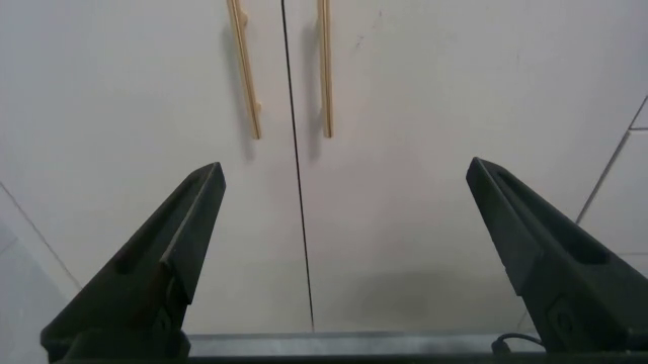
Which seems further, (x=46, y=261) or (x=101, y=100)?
(x=46, y=261)

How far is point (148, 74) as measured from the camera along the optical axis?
346 millimetres

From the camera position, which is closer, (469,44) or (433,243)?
(469,44)

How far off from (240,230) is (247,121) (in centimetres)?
17.9

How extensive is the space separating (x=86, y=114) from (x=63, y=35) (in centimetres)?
8.5

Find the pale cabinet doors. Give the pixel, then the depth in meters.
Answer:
[425, 202], 0.458 meters

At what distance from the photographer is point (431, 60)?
0.338 meters

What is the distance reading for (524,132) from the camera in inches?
15.43

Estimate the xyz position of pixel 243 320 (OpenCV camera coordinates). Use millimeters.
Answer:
(-150, 259, 637)

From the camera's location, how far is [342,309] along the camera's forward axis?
24.51 inches

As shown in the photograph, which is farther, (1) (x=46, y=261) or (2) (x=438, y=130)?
(1) (x=46, y=261)

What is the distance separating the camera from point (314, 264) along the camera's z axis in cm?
53.7

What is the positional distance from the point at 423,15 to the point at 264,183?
0.265 meters

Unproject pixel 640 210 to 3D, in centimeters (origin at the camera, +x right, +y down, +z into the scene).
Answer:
(46.5, 3.5, 47.2)

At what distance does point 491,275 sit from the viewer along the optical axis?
0.560 m

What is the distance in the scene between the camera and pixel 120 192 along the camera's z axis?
44.2 centimetres

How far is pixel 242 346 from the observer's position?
2.526 ft

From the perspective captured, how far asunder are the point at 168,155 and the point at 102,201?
0.134m
